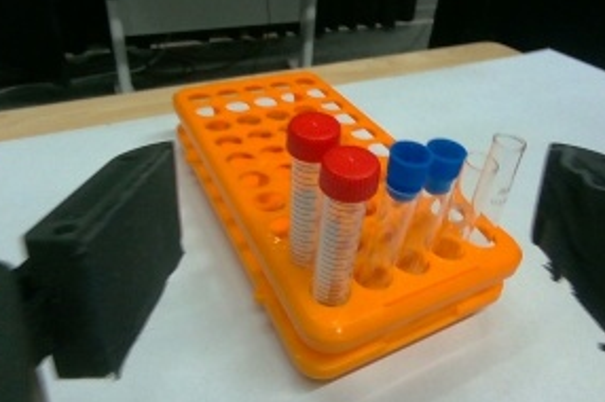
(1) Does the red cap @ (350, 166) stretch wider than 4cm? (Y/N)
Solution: N
